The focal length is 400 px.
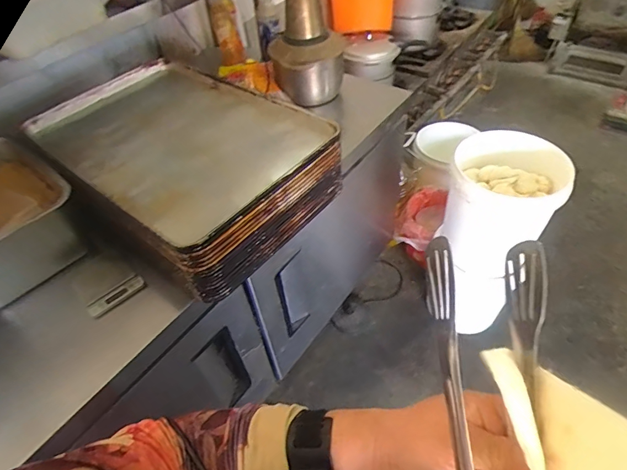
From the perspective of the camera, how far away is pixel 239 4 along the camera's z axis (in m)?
1.354

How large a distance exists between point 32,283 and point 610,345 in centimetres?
179.1

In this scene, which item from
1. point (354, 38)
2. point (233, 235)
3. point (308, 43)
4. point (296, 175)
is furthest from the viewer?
point (354, 38)

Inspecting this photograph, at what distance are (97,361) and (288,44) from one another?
2.927 ft

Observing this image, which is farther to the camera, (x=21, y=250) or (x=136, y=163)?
(x=136, y=163)

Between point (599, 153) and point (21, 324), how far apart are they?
8.649ft

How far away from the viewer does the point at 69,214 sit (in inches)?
28.52

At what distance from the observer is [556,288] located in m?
1.622

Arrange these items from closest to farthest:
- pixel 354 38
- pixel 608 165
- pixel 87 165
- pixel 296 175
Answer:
pixel 296 175 < pixel 87 165 < pixel 354 38 < pixel 608 165

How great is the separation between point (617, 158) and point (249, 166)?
7.440 ft

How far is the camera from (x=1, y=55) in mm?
755

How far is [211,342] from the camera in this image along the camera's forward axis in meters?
0.852

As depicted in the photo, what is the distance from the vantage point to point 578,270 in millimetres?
1730

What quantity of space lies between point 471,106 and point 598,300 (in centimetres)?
139.5

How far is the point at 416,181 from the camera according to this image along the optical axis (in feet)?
5.466

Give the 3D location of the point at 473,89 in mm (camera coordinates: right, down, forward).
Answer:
(981, -893, 2481)

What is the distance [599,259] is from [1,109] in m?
2.177

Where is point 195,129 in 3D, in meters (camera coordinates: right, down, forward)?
(-0.268, -0.239, 0.919)

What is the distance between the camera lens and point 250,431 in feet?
1.087

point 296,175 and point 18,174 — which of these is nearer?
point 296,175

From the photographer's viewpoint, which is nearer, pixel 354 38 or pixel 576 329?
pixel 576 329

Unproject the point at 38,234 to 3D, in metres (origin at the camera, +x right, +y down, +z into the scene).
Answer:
(-0.492, 0.000, 0.722)

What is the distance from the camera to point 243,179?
0.785 meters
